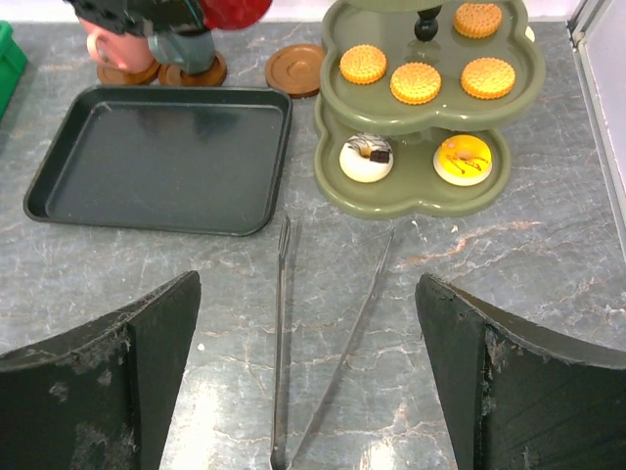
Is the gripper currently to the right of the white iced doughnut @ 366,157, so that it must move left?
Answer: nope
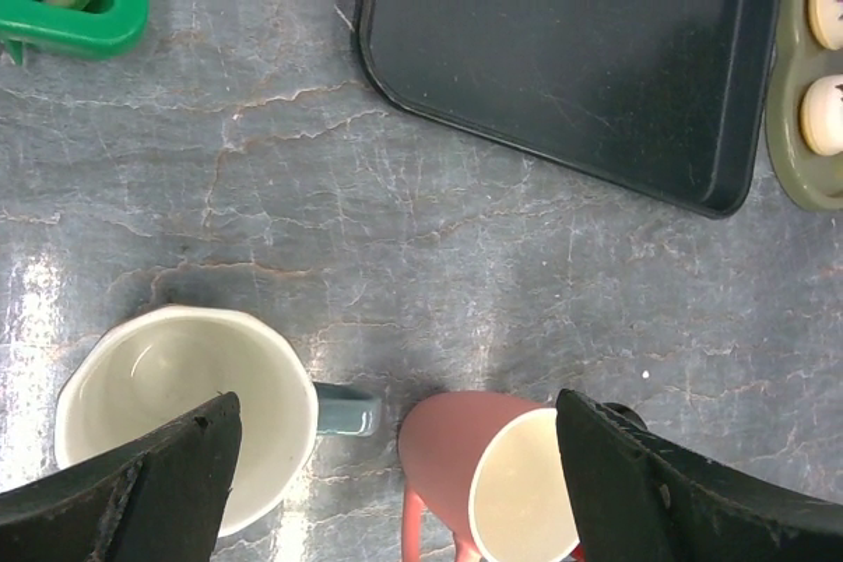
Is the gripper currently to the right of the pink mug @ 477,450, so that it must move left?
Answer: nope
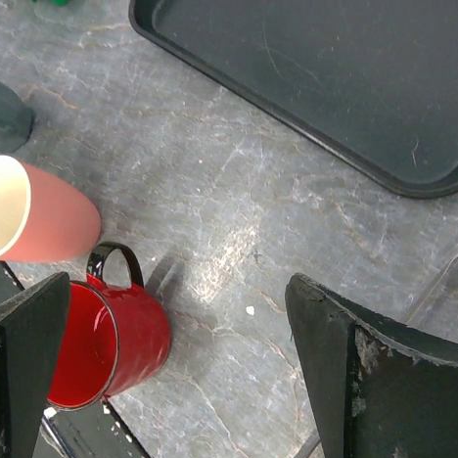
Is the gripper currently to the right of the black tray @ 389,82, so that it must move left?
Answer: nope
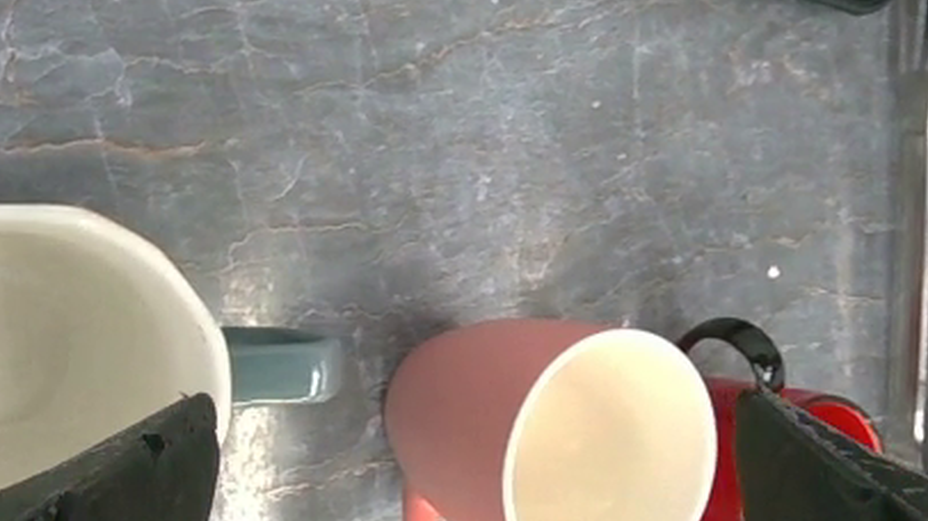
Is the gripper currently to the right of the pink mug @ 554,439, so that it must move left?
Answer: nope
